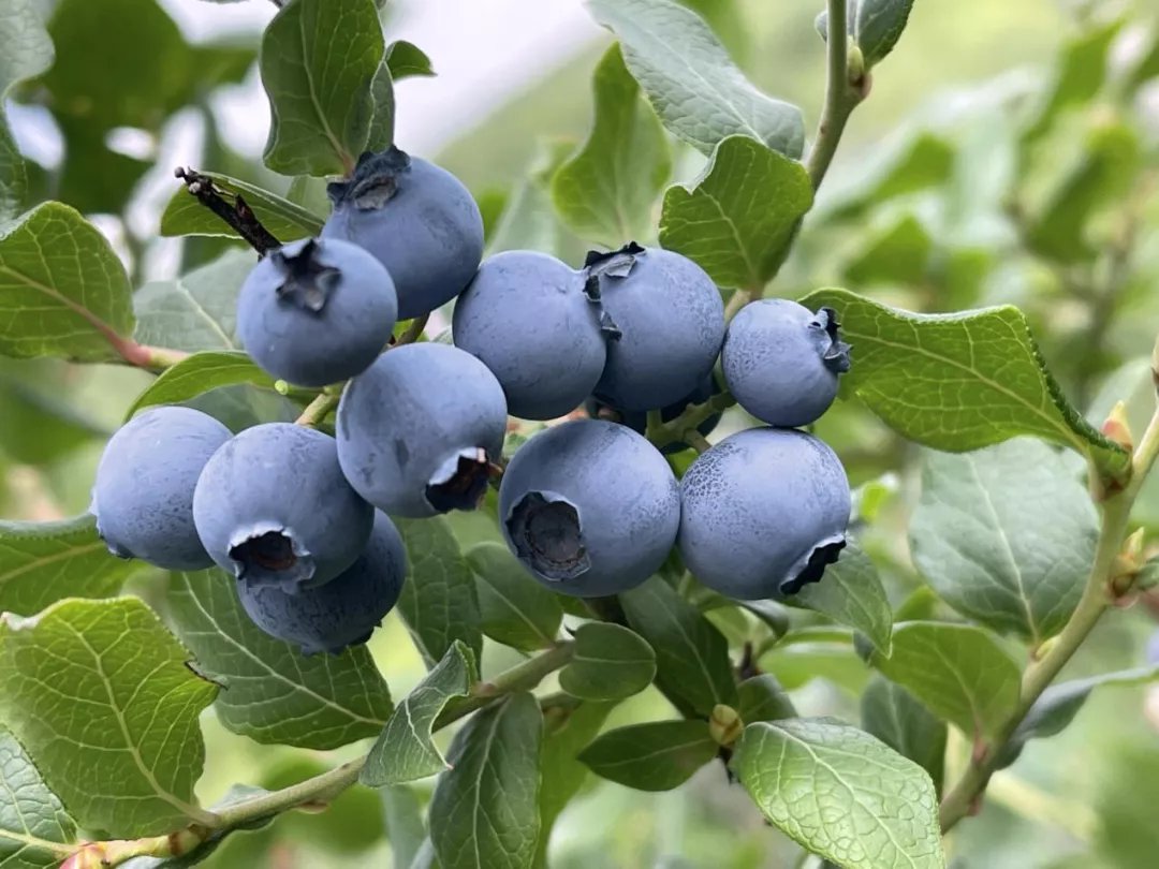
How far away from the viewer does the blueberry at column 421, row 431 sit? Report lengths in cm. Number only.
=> 14.9
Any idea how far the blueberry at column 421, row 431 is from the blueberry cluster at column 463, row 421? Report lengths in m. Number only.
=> 0.003
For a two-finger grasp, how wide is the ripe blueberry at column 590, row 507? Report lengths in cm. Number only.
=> 1.5
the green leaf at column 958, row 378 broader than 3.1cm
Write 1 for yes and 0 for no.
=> 0
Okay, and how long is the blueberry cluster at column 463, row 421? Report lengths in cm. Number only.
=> 6.1
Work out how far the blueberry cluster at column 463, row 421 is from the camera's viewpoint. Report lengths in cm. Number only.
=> 15.0
